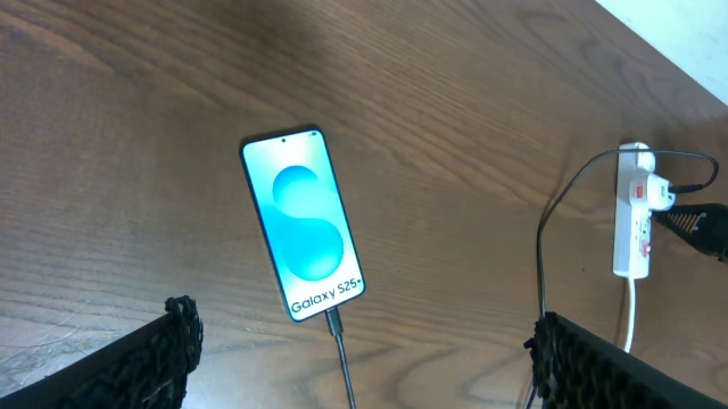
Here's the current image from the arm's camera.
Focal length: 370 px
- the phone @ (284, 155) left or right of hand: Left.
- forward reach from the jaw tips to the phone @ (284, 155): 0.227 m.
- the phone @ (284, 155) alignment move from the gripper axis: 0.069 m to the left, then 0.027 m down.
